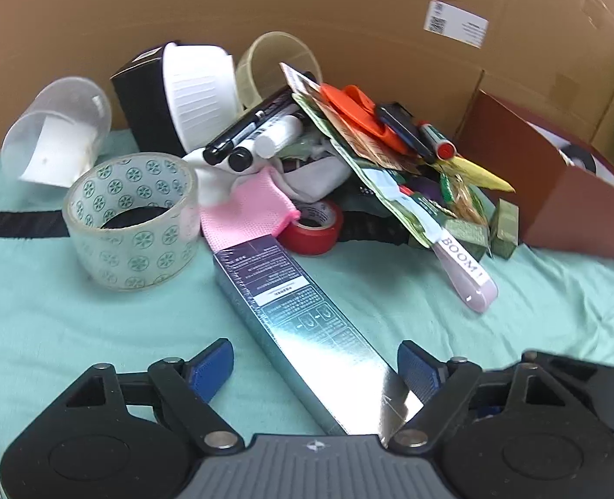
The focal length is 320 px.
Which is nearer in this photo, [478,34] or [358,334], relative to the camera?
[358,334]

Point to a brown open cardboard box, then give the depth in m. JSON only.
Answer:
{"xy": [558, 182], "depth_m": 0.222}

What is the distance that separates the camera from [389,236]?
241mm

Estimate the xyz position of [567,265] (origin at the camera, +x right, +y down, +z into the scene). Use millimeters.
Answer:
(287, 13, 270)

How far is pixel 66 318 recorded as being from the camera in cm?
14.7

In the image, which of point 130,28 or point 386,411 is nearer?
point 386,411

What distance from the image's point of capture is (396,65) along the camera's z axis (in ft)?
1.00

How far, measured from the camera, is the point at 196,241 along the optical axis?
19.8 cm

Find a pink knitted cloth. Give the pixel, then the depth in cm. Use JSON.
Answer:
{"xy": [250, 214], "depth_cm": 21.3}

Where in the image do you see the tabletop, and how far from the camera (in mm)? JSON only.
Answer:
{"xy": [81, 321], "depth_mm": 148}

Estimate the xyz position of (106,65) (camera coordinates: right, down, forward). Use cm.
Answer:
(-21.1, -19.6, 24.9)

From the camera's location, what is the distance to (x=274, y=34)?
233 millimetres

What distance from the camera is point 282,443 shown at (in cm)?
5.8

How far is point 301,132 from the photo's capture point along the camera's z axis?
0.21 metres

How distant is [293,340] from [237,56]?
28.0 cm

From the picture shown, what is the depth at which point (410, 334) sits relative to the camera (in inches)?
7.14

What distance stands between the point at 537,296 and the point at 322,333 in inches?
8.22

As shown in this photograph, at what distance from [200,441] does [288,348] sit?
84 mm

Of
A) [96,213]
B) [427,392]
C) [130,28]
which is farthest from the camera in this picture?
[130,28]
